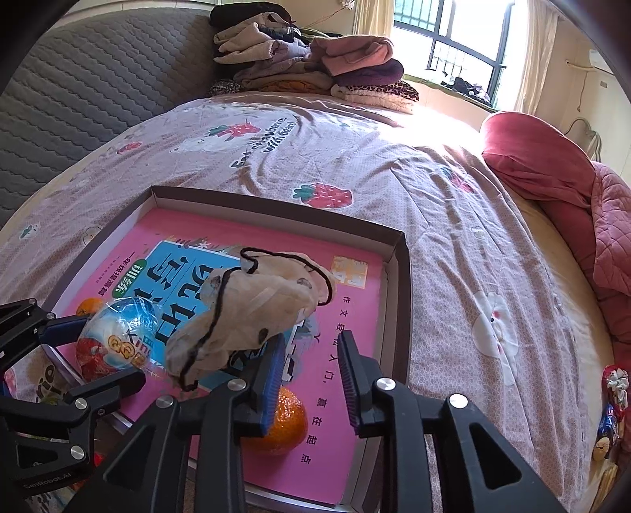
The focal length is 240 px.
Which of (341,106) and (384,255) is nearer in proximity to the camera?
(384,255)

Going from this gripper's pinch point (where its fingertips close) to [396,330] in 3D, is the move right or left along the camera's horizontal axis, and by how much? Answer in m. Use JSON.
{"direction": "right", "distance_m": 0.058}

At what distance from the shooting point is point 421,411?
0.065 meters

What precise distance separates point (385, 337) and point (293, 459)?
0.105 m

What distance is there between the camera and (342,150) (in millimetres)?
382

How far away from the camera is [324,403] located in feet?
0.449

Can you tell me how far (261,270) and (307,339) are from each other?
0.071 meters

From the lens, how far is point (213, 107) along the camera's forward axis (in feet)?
1.802

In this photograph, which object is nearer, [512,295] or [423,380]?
[423,380]

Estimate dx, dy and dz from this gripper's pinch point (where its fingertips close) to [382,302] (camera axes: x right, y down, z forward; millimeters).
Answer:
(55, -15, 61)

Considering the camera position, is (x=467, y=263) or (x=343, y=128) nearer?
(x=467, y=263)

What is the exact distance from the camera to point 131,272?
0.617 ft

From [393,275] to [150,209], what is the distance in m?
0.292

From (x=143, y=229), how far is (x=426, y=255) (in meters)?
0.319

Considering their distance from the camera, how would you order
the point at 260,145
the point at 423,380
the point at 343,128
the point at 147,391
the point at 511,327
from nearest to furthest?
1. the point at 147,391
2. the point at 423,380
3. the point at 511,327
4. the point at 260,145
5. the point at 343,128

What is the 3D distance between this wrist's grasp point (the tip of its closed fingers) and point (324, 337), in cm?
4.0

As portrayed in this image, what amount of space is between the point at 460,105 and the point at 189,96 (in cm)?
248.5

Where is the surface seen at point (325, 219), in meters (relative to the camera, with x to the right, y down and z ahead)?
(0.011, -0.053, 0.225)

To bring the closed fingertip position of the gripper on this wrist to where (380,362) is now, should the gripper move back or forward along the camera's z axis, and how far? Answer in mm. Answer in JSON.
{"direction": "forward", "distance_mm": 26}

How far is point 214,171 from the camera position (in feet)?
1.016

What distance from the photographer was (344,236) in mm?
227

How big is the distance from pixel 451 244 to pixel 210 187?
314mm

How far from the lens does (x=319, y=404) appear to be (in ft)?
0.446

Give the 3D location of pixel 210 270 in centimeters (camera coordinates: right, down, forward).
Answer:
(-9.0, -0.5, 19.8)

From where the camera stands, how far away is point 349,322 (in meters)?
0.177

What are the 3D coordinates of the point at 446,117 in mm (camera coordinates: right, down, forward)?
(736, -881, 974)

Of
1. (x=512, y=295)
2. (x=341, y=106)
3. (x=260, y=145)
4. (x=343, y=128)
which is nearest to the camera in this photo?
(x=512, y=295)
